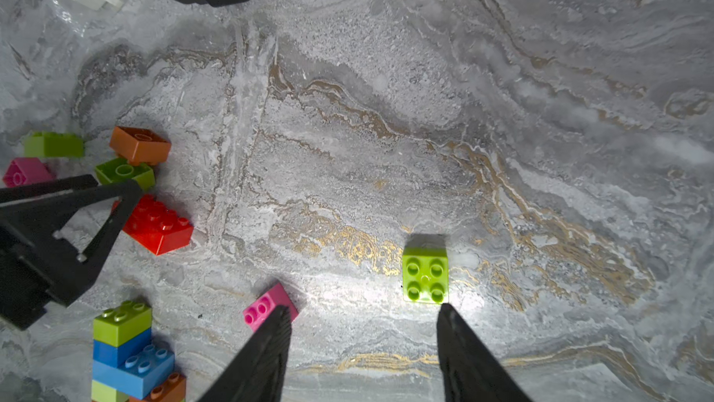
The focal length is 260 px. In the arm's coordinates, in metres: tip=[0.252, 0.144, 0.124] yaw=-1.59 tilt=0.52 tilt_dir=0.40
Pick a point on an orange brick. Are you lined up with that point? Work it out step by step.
Orange brick: pixel (137, 144)
Where the gripper would land: (400, 241)
Gap right in the picture ≈ -0.227 m
Gap up in the picture ≈ 0.072 m
Picture right, in the arm's axes = (cos(yaw), sin(yaw)) = (cos(-1.59), sin(-1.59)) = (-0.019, -1.000)
Picture up, in the arm's axes = (-sin(yaw), cos(yaw)) = (1.000, -0.019)
Move = gap right · picture right + gap up · picture up = -0.227 · (-0.019, -1.000) + 0.072 · (1.000, -0.019) = (0.076, 0.226) m
Goal = tip + move = (0.252, 0.144) + (0.076, 0.226) = (0.328, 0.370) m
Distance to move = √(0.076² + 0.226²) = 0.238 m
Lined up (within 0.02 m)? 0.238 ≥ 0.02, so no
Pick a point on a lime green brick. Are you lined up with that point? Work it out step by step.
Lime green brick: pixel (121, 323)
Where the gripper would land: (400, 241)
Gap right in the picture ≈ -0.257 m
Gap up in the picture ≈ -0.084 m
Picture right, in the arm's axes = (cos(yaw), sin(yaw)) = (cos(-1.59), sin(-1.59)) = (-0.019, -1.000)
Picture up, in the arm's axes = (-sin(yaw), cos(yaw)) = (1.000, -0.019)
Move = gap right · picture right + gap up · picture up = -0.257 · (-0.019, -1.000) + (-0.084) · (1.000, -0.019) = (-0.079, 0.259) m
Goal = tip + move = (0.252, 0.144) + (-0.079, 0.259) = (0.173, 0.403) m
Distance to move = √((-0.079)² + 0.259²) = 0.271 m
Lined up (within 0.02 m)? 0.271 ≥ 0.02, so no
